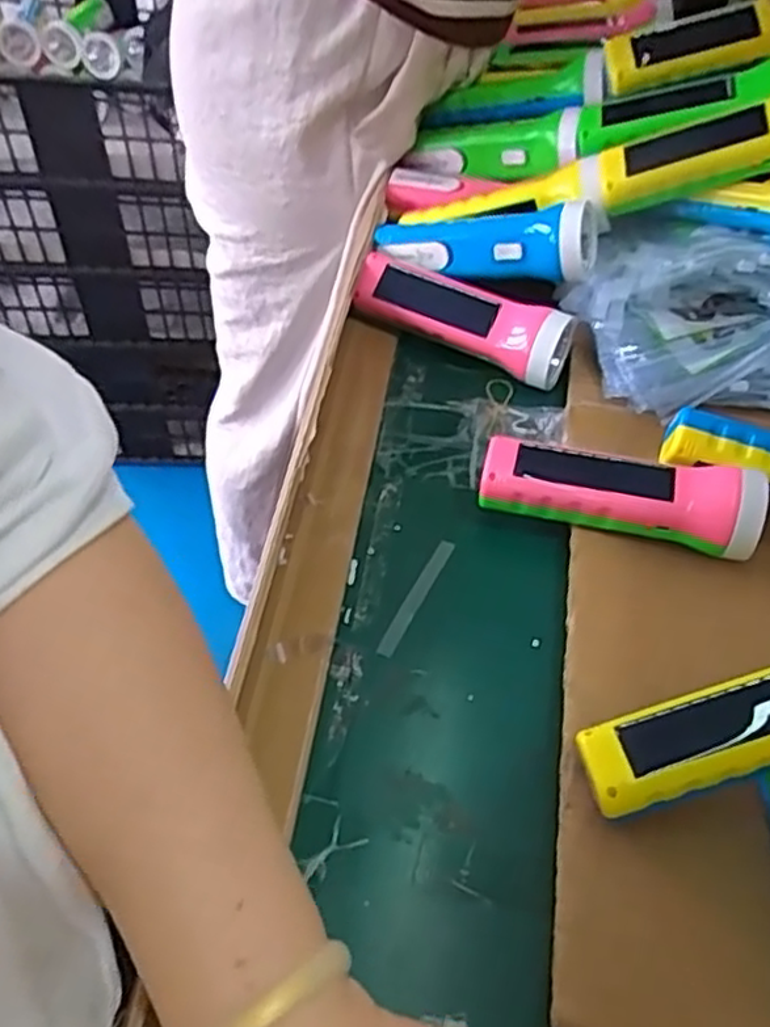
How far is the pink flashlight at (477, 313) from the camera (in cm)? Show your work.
Edge pixels: (356, 281), (568, 356)
Real size ≈ 16.7 cm
Size in pixels = √((568 - 356)² + (356 - 281)²) = 225 px
Focal length ≈ 830 px
Depth = focal length · real size / size in pixels = 830 · 16.7 / 225 = 61.6 cm
